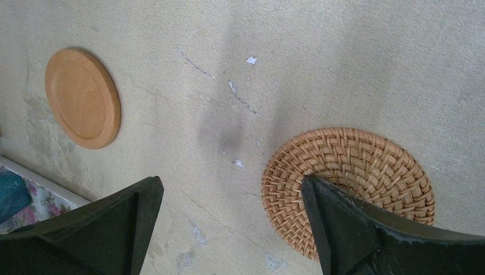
Give me the fingertip distance to the smooth tan round coaster at pixel (83, 98).
a: 0.36 m
b: 0.16 m
b
Which way, and how far, should the hand shift sideways to be centered on the round woven tan coaster at pixel (361, 161)?
a: 0.07 m left
b: 0.07 m right
b
how far away is the round woven tan coaster at pixel (361, 161) from the camera in this shot
a: 0.14 m
b: 0.22 m
a
